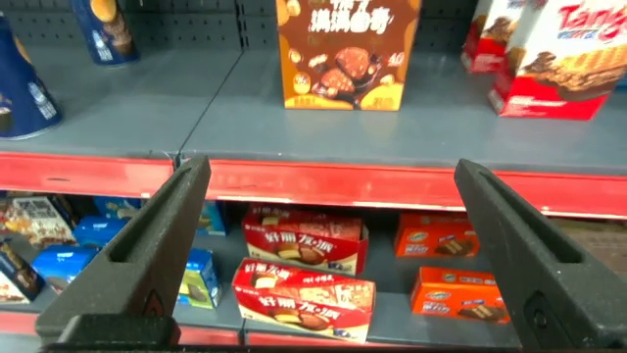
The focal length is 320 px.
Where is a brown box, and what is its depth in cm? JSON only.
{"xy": [345, 37], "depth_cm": 32.7}
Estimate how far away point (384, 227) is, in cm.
79.0
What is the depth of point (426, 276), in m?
0.580
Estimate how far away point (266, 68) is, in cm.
49.1
